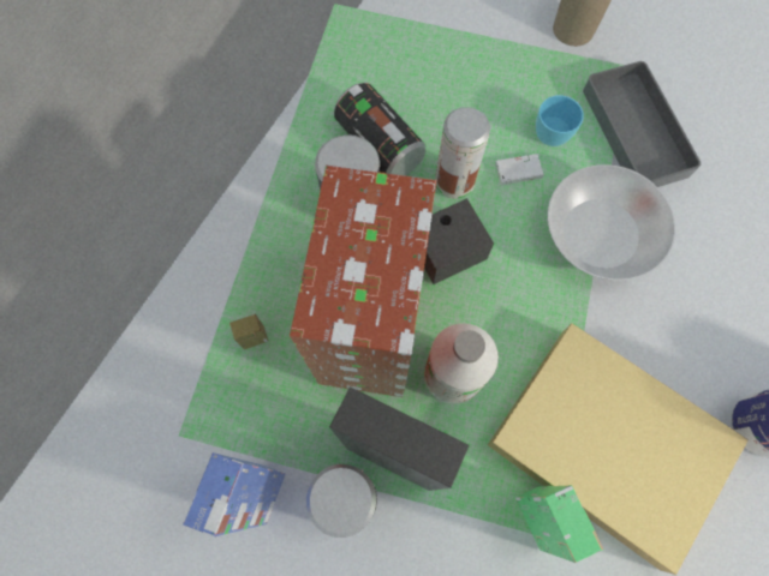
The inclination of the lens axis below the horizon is 71 deg.
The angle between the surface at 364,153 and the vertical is 89 deg.
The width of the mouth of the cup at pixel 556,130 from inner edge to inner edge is 55mm.
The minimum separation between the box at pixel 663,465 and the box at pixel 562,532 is 4mm.
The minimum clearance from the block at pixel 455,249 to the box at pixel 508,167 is 70mm.
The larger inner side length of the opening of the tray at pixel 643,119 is 171mm.
